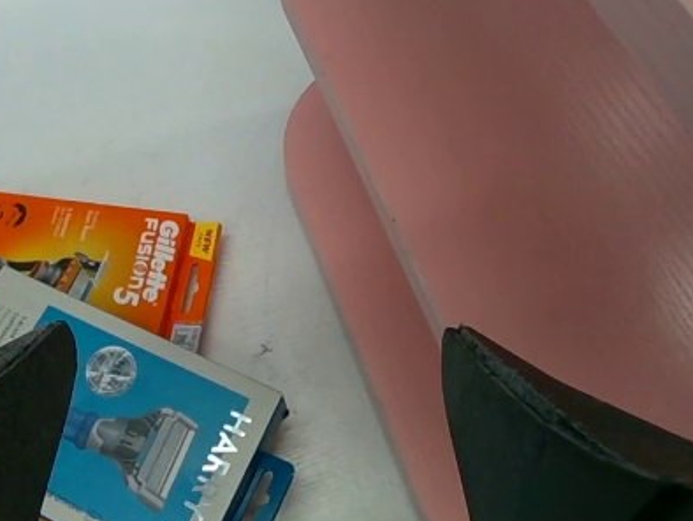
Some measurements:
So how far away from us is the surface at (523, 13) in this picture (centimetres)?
32.4
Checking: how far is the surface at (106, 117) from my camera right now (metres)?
0.521
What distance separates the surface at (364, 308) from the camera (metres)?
0.435
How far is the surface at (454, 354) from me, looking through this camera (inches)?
5.6
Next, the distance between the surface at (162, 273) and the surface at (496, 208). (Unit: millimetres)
244
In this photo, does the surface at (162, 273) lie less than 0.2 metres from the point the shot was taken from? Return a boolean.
false
